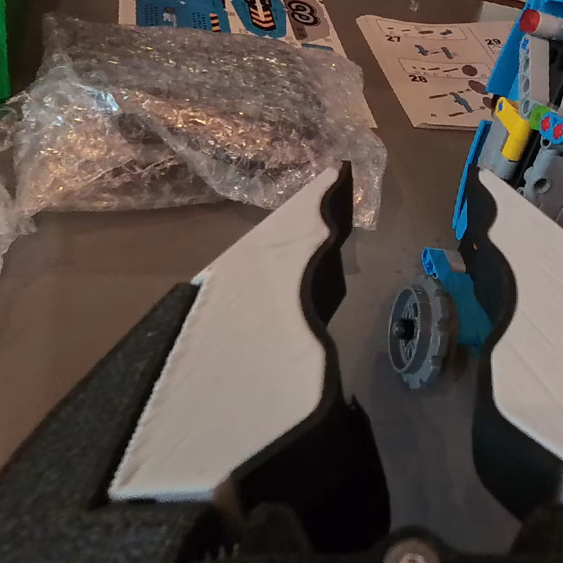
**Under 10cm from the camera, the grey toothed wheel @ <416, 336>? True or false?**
False.

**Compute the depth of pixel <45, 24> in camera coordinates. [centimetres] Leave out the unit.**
23.1

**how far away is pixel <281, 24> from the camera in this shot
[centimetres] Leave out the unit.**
34.9

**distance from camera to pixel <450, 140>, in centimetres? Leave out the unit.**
30.3

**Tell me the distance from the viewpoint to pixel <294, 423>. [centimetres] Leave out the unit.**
7.3

